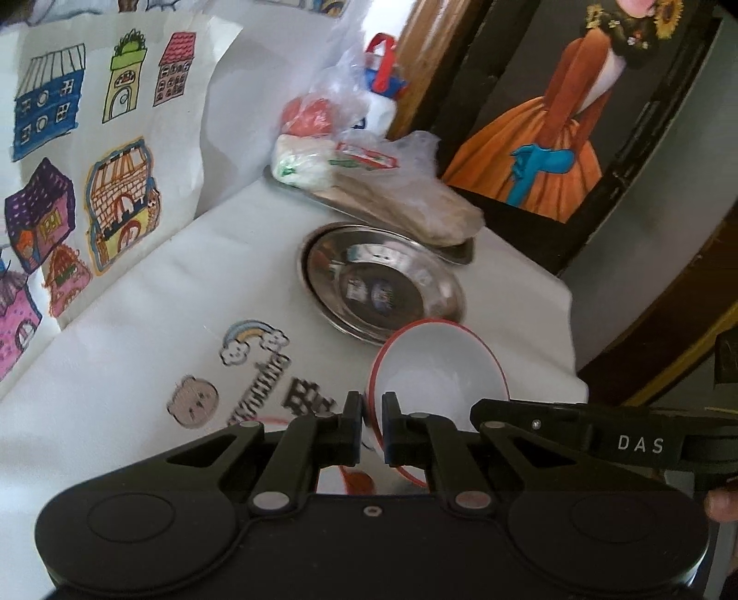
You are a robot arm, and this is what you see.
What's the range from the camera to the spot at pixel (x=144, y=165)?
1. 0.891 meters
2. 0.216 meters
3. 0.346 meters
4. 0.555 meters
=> 2
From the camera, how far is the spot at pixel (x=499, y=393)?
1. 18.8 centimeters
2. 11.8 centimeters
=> 1
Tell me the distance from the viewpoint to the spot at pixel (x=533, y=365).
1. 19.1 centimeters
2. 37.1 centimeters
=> 2
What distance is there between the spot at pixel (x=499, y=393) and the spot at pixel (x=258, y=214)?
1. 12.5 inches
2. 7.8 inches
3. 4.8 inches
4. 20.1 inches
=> 1
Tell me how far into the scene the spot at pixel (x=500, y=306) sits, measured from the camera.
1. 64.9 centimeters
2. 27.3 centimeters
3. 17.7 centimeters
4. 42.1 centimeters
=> 4
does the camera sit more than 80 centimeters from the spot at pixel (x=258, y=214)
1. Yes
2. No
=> 2
